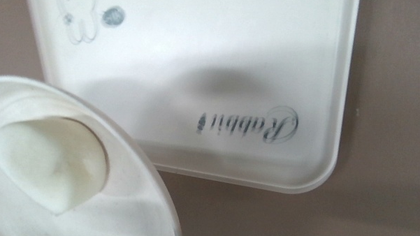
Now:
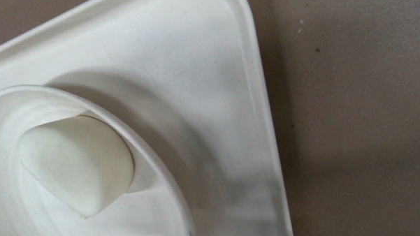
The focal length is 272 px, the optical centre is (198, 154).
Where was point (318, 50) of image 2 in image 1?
out of view
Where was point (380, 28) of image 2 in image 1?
out of view
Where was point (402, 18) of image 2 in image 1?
out of view
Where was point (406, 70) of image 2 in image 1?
out of view
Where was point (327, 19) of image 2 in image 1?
out of view
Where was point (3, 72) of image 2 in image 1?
out of view
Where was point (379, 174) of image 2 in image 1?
out of view
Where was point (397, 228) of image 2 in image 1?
out of view
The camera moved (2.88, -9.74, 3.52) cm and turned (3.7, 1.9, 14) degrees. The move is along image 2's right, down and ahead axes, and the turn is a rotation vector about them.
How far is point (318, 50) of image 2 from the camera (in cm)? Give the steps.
Same point in image 1: out of view, so can't triangulate
Depth: about 11.7 cm
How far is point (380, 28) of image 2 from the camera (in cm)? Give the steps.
Same point in image 1: out of view, so can't triangulate
Depth: about 10.6 cm
